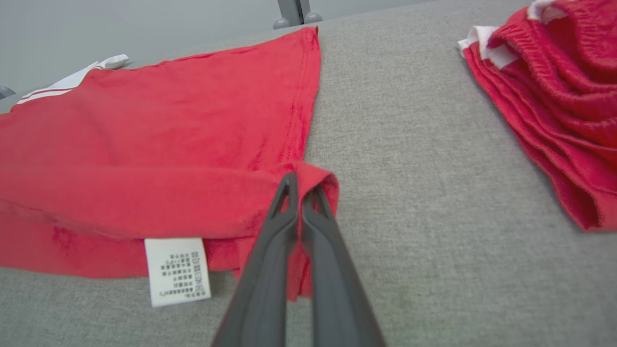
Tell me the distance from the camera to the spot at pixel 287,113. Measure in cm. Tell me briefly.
17.8 cm.
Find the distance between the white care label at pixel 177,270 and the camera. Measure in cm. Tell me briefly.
The depth is 11.2 cm.
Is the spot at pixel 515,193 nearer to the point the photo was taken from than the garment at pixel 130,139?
Yes.
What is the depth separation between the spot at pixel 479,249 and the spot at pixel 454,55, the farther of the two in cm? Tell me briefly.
It's 7.3 cm deeper.
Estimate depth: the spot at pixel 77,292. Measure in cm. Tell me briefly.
Close to 14.0 cm.
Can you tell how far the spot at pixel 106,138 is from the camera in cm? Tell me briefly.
That's 20.3 cm.
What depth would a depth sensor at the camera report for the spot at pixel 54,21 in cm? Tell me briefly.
Around 54.7 cm.
